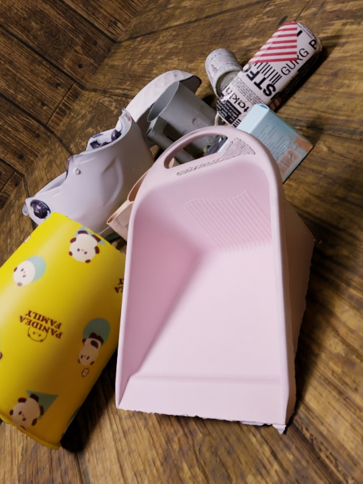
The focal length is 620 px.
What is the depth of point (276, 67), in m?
0.838
